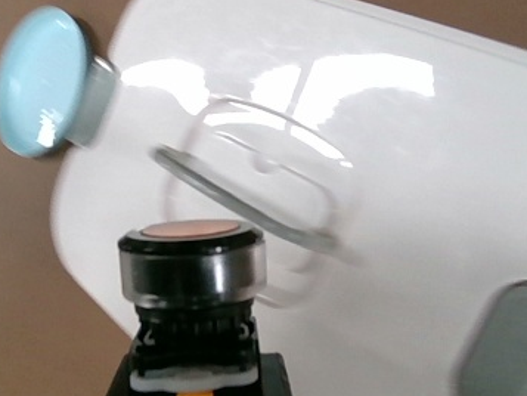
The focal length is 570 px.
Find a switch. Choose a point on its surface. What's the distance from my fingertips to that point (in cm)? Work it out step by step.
Where the fingertips would meet: pixel (203, 384), depth ≈ 16.4 cm
Switch: pixel (194, 278), depth ≈ 12.3 cm
Forward = object depth − fingertip depth = 12.3 − 16.4 = -4.1 cm
Right of the fingertips ≈ 0.1 cm
Down from the fingertips ≈ -3.8 cm
Total distance = √(forward² + right² + down²) = √((-4.1)² + 0.1² + (-3.8)²) = 5.6 cm
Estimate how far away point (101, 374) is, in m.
0.583
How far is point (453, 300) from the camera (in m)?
0.245
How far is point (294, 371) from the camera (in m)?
0.291
